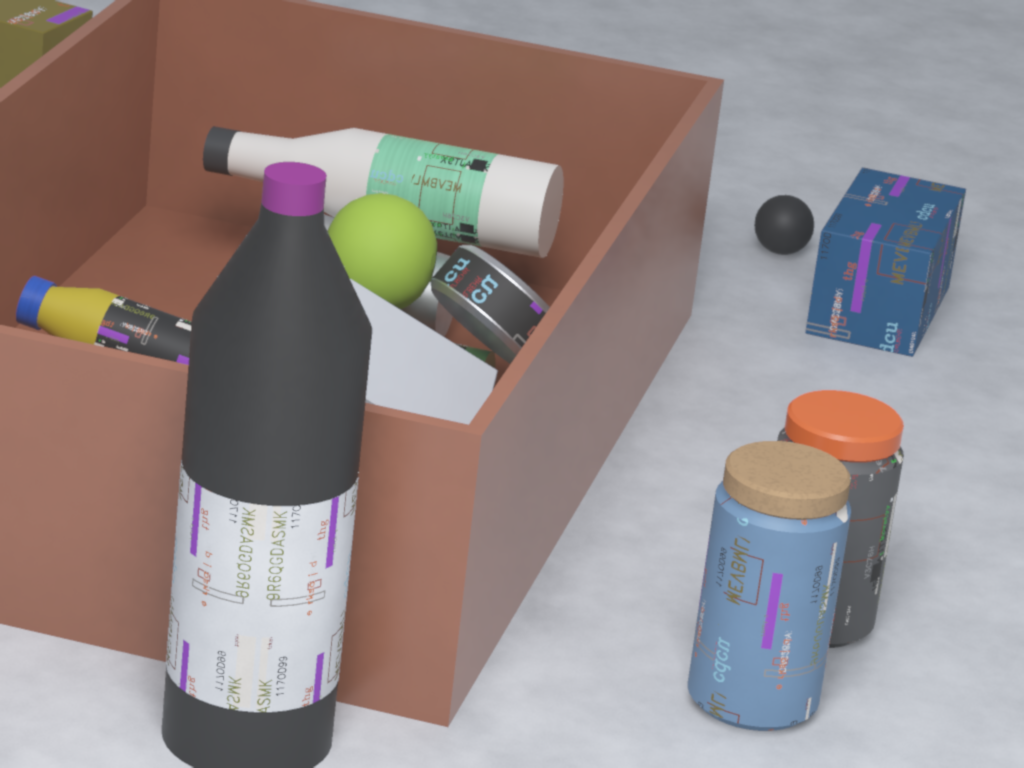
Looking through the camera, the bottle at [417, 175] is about two hundred eighteen centimetres away.
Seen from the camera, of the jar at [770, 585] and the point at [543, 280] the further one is the point at [543, 280].
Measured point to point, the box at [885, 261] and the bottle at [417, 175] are thirty-three centimetres apart.
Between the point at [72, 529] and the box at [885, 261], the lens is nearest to the point at [72, 529].
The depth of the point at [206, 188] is two hundred thirty-seven centimetres.
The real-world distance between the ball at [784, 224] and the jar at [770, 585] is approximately sixty-seven centimetres.
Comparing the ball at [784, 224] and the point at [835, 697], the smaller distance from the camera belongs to the point at [835, 697].
